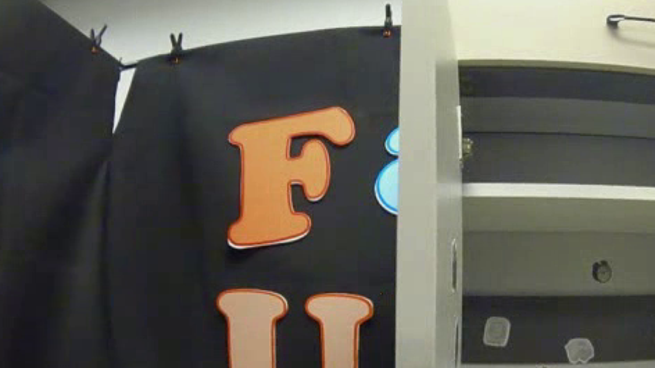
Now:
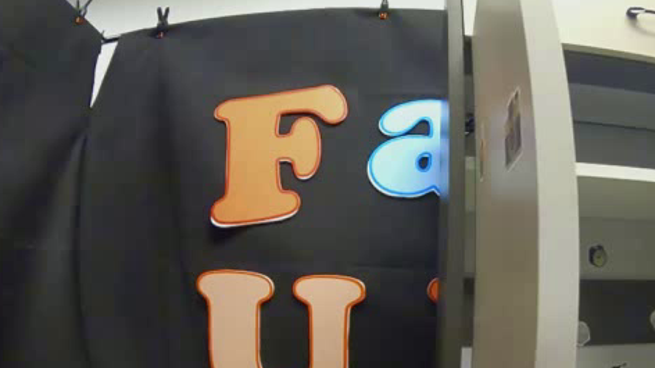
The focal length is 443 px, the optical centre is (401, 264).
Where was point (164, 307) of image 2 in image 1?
[187, 325]
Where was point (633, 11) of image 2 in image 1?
[613, 19]
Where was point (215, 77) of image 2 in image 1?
[229, 101]
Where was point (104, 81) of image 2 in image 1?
[124, 108]
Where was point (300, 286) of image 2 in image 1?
[312, 304]
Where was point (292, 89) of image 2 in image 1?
[301, 112]
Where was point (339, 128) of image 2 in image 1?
[347, 150]
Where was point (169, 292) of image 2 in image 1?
[192, 310]
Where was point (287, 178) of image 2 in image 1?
[299, 200]
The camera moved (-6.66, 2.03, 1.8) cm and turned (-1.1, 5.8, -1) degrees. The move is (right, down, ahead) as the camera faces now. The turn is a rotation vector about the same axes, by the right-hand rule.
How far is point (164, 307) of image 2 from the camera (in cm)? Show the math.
Match in image 1: (187, 325)
Lens distortion: too large to triangulate
Depth ≈ 74.9 cm
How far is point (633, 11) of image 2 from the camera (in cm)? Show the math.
Match in image 1: (613, 19)
Lens distortion: too large to triangulate
Depth ≈ 40.6 cm
